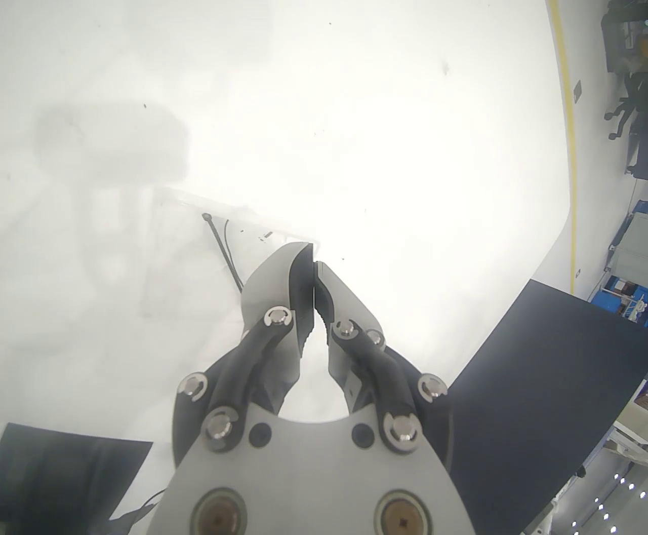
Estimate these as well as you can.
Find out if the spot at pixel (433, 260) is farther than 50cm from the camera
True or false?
False
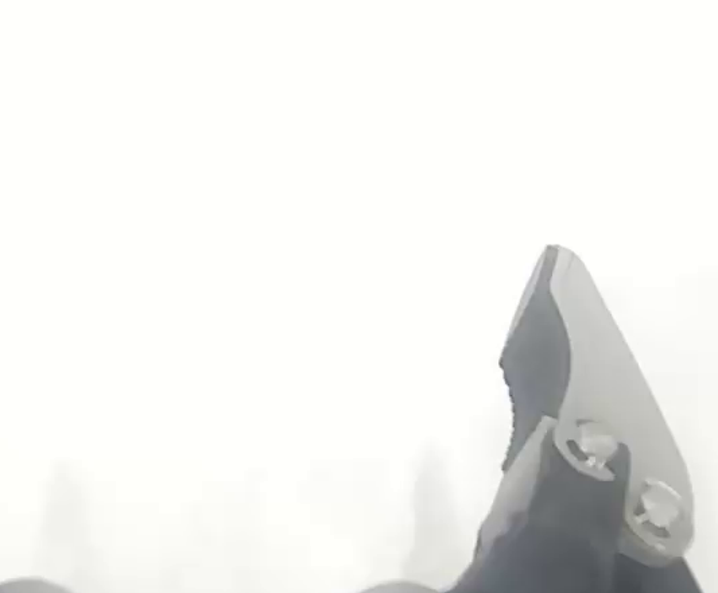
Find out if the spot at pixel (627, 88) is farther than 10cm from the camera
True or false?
True
